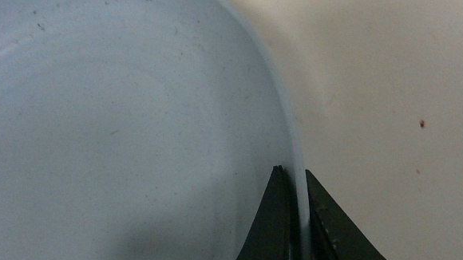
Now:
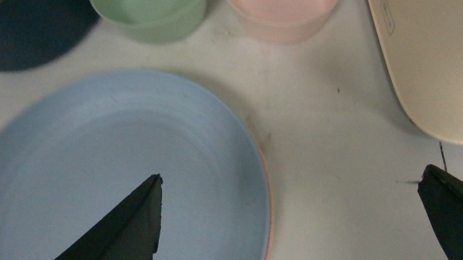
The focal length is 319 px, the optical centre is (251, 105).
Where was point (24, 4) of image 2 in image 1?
out of view
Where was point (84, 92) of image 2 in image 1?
out of view
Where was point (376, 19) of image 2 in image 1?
out of view
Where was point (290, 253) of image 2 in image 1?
out of view
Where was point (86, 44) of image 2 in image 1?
out of view
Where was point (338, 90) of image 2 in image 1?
out of view
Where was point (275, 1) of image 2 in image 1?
out of view
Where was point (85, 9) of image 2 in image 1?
out of view
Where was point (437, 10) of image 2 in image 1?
out of view
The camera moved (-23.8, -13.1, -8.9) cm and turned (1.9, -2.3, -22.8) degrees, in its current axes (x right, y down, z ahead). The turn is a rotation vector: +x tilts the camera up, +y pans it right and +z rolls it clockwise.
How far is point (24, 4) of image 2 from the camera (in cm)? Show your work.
Match in image 1: out of view, so can't triangulate
Depth by eye ≈ 26.1 cm
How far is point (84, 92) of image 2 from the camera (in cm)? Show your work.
Match in image 1: out of view, so can't triangulate
Depth by eye ≈ 27.7 cm
